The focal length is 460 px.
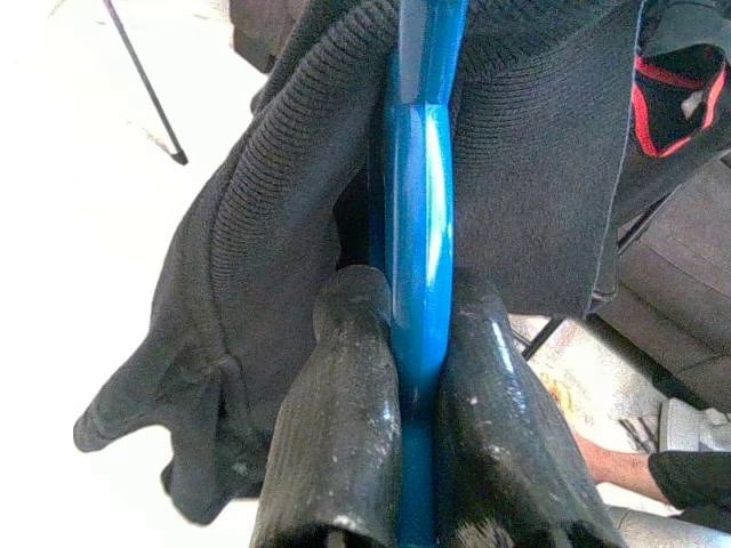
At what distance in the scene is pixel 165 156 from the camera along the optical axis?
0.97 m

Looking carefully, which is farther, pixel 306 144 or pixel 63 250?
pixel 63 250

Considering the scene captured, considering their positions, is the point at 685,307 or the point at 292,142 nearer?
the point at 292,142

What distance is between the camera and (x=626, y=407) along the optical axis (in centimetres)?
114.2

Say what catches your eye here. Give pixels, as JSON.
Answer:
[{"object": "blue hanger", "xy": [416, 262]}]

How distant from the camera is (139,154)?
3.107ft

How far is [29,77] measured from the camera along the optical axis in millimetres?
937

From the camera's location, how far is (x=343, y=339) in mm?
67

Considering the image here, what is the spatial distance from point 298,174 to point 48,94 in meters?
1.12

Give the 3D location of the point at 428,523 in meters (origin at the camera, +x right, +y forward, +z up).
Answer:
(0.009, 0.066, -0.035)

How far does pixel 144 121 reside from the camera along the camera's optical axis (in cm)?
99.3

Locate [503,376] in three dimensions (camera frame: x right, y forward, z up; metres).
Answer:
(0.018, 0.061, -0.013)

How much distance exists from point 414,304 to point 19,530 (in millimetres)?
756

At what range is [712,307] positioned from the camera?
99.0 centimetres

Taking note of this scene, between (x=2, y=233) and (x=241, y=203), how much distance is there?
90.6 cm

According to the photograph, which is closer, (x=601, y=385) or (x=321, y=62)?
(x=321, y=62)

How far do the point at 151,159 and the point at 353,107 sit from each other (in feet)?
3.27

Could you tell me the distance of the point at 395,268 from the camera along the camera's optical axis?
69 mm
